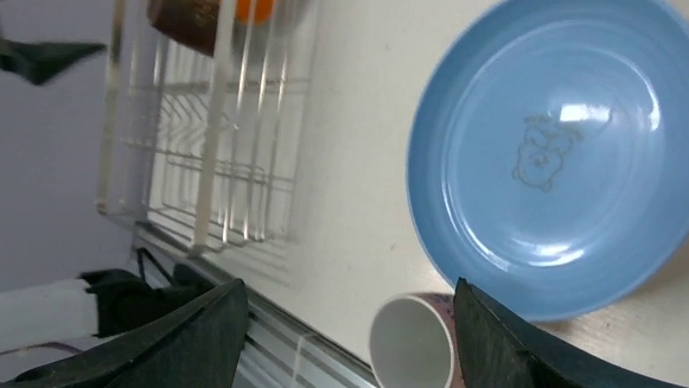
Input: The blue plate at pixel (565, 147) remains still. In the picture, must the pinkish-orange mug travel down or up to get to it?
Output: Up.
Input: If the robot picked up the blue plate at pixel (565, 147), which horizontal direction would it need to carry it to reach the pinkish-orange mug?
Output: Left.
